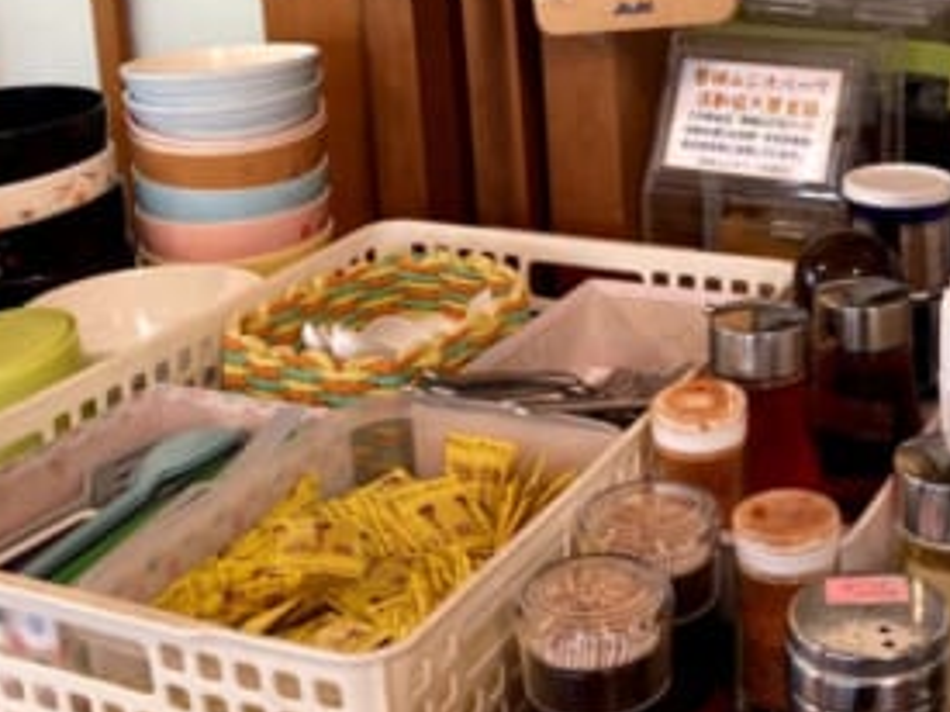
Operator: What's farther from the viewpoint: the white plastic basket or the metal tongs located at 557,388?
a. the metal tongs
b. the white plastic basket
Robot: a.
